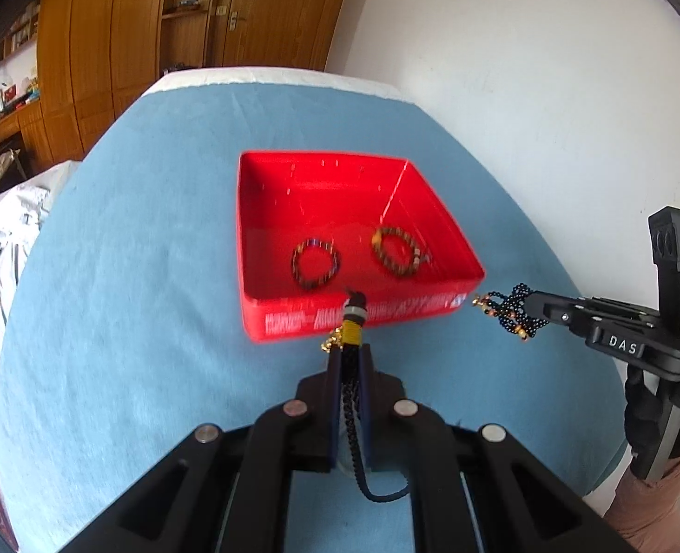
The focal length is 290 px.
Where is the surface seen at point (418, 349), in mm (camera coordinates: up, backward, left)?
(-78, -288, -83)

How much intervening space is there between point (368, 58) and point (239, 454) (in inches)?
73.38

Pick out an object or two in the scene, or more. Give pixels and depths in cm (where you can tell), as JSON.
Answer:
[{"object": "white wall", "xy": [557, 95], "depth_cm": 45.1}, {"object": "red box", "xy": [254, 239], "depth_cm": 33.0}, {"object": "black cord necklace", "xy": [350, 407]}]

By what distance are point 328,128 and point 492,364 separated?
1.823ft

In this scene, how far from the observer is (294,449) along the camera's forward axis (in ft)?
0.20

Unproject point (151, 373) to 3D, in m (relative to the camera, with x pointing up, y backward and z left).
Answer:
(-0.086, -0.208, 0.173)

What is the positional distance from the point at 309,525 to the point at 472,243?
0.44 metres

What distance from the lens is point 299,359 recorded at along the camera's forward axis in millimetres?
254

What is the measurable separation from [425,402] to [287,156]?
336mm

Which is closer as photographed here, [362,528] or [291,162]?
[362,528]

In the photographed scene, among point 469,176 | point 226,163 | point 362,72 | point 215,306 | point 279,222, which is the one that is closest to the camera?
point 215,306

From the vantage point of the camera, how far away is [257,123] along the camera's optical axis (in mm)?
526

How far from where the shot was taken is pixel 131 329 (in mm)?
226

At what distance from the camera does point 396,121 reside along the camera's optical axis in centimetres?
71.9

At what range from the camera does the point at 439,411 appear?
0.810 ft

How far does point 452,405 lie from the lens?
0.831ft

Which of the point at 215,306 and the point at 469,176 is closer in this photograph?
the point at 215,306

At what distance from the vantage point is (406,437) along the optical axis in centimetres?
6.3
